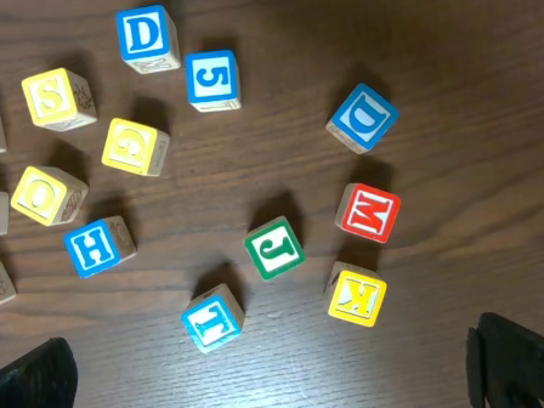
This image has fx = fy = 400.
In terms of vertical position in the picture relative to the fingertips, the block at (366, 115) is further up.
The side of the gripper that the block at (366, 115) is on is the right.
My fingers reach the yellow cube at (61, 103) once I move 12.6 centimeters to the left, 3.3 centimeters up and 18.0 centimeters forward.
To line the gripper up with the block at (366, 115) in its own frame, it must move 2.8 centimeters up.
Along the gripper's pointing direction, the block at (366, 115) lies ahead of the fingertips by 17.0 centimeters.
